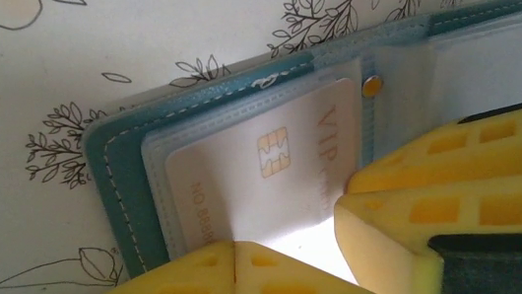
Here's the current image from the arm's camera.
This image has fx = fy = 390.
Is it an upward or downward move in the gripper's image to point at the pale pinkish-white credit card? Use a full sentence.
To face the pale pinkish-white credit card head-on, the arm should shift in its camera frame up.

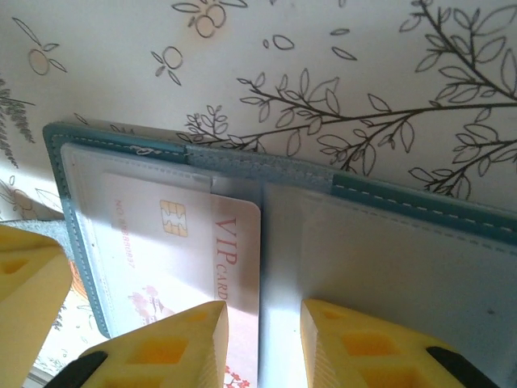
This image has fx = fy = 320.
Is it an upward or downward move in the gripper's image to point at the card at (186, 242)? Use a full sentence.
To face the card head-on, the arm should shift in its camera frame up.

